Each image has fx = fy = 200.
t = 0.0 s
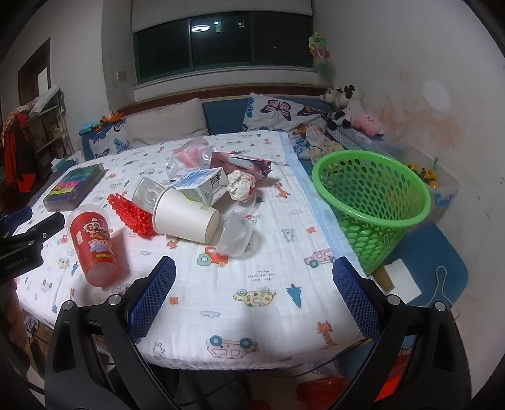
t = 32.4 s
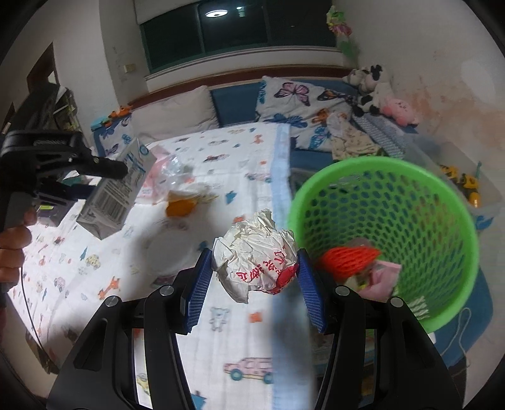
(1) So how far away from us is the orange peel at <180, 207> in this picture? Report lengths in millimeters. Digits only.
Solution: 275
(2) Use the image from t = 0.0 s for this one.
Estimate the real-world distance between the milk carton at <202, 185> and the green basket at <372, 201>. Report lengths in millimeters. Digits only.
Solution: 459
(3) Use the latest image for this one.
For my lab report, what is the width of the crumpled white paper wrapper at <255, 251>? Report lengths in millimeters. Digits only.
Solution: 51
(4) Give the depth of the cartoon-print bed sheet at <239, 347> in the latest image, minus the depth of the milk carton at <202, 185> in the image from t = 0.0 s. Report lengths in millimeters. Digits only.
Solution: -138
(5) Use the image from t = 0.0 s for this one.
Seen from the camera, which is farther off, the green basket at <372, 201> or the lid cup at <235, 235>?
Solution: green basket
